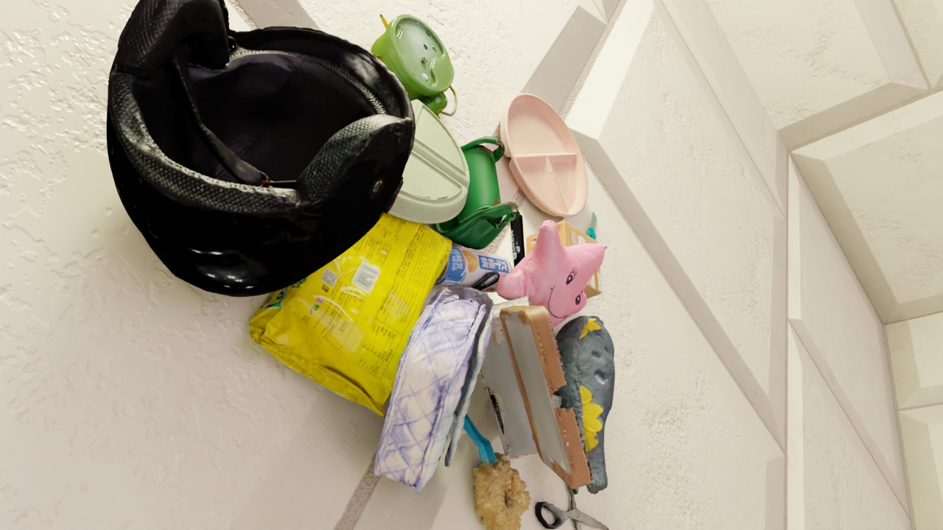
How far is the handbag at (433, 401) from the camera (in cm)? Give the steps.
Edge pixels: (464, 287), (406, 485)
Real size ≈ 20.8 cm
Size in pixels = sqrt((464 - 406)^2 + (485 - 287)^2) = 206 px
Focal length ≈ 680 px
Depth = focal length * real size / size in pixels = 680 * 20.8 / 206 = 68.7 cm
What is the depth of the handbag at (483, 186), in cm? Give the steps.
Edge pixels: (499, 137), (461, 245)
Real size ≈ 15.2 cm
Size in pixels = sqrt((499 - 461)^2 + (245 - 137)^2) = 114 px
Depth = focal length * real size / size in pixels = 680 * 15.2 / 114 = 90.7 cm
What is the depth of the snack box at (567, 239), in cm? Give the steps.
Edge pixels: (528, 235), (601, 292)
Real size ≈ 14.5 cm
Size in pixels = sqrt((601 - 528)^2 + (292 - 235)^2) = 93 px
Depth = focal length * real size / size in pixels = 680 * 14.5 / 93 = 106.0 cm
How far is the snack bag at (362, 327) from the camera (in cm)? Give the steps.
Edge pixels: (393, 216), (309, 379)
Real size ≈ 19.4 cm
Size in pixels = sqrt((393 - 309)^2 + (379 - 216)^2) = 183 px
Depth = focal length * real size / size in pixels = 680 * 19.4 / 183 = 72.1 cm
